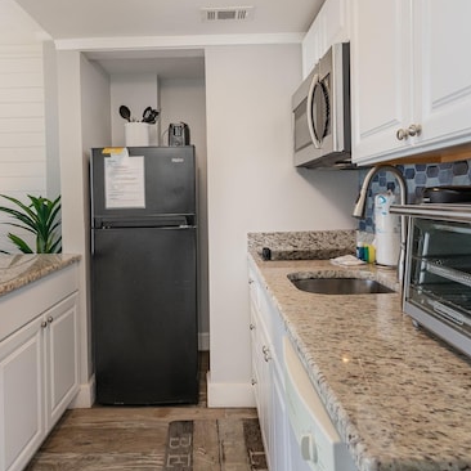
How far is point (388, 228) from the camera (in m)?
1.72
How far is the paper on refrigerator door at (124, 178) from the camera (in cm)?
225.2
